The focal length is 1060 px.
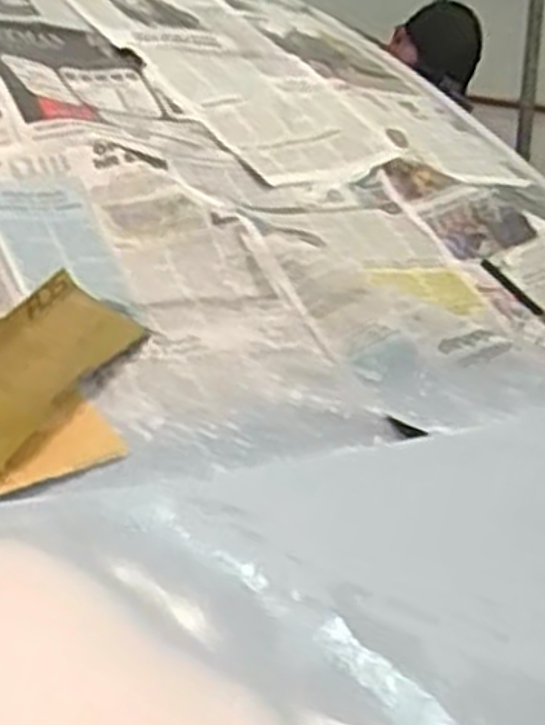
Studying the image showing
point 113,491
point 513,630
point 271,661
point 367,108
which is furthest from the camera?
point 367,108

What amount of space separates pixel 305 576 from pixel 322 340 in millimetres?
366

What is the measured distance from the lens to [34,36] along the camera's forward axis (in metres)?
1.184

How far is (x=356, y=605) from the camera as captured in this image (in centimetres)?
62.4

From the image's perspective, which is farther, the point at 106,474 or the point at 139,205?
the point at 139,205

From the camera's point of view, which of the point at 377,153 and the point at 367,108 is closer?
the point at 377,153

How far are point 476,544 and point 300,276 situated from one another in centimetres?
35.9

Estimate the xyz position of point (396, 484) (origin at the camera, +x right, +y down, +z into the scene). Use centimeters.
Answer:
(9.1, 9.0, 77.9)

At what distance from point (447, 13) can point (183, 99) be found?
3.947ft

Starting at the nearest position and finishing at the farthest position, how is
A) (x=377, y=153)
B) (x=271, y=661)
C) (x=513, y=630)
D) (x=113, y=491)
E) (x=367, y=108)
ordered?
(x=271, y=661), (x=513, y=630), (x=113, y=491), (x=377, y=153), (x=367, y=108)

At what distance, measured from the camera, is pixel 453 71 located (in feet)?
7.419

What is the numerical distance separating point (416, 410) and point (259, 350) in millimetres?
148

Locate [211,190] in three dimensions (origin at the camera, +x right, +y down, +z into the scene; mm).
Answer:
(-62, -175, 1087)

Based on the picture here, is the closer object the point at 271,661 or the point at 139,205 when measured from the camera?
the point at 271,661

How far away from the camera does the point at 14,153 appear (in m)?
0.991

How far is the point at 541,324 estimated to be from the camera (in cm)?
111.0

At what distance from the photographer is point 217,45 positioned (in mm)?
1357

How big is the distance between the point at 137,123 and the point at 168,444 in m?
0.444

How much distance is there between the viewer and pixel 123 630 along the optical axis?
1.881 ft

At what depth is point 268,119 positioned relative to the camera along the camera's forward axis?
4.031ft

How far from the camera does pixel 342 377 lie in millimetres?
945

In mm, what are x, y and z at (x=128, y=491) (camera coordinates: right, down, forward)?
(-98, 88, 716)

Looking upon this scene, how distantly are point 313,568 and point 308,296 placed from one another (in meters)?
0.392
